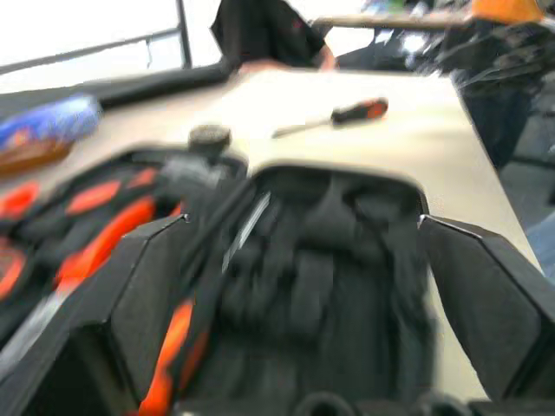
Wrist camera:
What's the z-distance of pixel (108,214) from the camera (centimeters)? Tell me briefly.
The distance between the lens and pixel (108,214) is 24.8 centimetres.
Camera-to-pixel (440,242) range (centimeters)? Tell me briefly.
From where the picture was taken, pixel (440,242) is about 9.2 centimetres away.
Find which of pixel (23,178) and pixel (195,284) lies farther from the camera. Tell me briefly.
Comparing pixel (23,178) with pixel (195,284), the object at greater depth is pixel (23,178).
